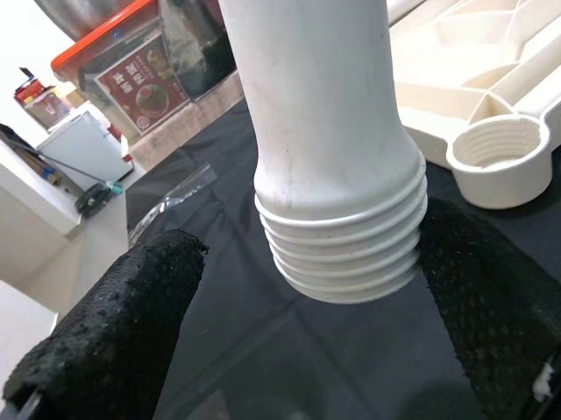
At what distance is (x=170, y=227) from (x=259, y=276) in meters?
0.213

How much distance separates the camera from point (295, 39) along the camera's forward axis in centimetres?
6.4

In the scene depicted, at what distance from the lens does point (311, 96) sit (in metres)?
0.069

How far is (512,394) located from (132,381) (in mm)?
66

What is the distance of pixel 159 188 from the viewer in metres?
0.621

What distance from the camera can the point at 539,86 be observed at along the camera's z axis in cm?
26.7

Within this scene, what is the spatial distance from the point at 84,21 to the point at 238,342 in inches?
38.76

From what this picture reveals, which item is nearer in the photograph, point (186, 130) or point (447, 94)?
point (447, 94)

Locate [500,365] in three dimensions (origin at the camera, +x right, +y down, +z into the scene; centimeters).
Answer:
(3.8, 2.7, 6.3)

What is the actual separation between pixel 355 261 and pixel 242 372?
203 mm

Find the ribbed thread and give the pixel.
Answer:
(342, 241)

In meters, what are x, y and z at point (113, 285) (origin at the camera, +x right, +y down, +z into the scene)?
(-0.032, 0.014, 0.067)

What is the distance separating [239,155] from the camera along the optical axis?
21.01 inches

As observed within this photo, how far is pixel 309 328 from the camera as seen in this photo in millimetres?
249

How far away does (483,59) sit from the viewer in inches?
13.51

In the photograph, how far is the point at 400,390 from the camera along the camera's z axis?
7.46 inches

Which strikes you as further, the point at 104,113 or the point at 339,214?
the point at 104,113
